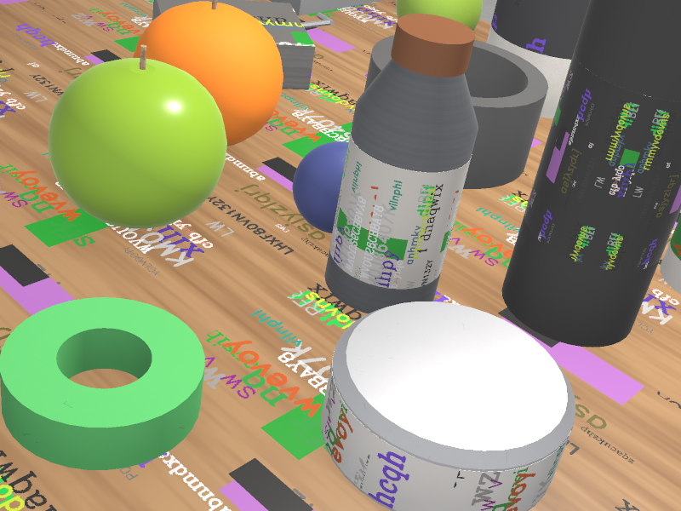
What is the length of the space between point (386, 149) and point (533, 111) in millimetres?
167

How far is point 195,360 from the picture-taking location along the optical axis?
0.339 m

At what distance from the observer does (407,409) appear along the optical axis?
0.311 metres

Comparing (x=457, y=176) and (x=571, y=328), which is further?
(x=571, y=328)

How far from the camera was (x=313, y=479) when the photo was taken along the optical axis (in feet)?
1.073

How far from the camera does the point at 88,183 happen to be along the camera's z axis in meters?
0.398

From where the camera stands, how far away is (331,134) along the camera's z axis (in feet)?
1.787

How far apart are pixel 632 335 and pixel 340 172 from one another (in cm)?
14.7

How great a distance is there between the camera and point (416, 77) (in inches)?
14.27

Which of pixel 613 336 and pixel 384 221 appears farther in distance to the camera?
pixel 613 336

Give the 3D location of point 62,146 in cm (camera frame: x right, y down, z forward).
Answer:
(-11.5, -4.5, 40.0)

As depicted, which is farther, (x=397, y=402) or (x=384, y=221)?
(x=384, y=221)

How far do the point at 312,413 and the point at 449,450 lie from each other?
0.070 m

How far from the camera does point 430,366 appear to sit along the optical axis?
33.1cm

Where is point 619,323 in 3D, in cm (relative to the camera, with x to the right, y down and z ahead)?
(11.9, 2.9, 41.2)

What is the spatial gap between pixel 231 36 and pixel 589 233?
198 mm

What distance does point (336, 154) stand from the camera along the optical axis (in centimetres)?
43.5

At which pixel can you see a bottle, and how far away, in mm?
(404, 169), 371 mm
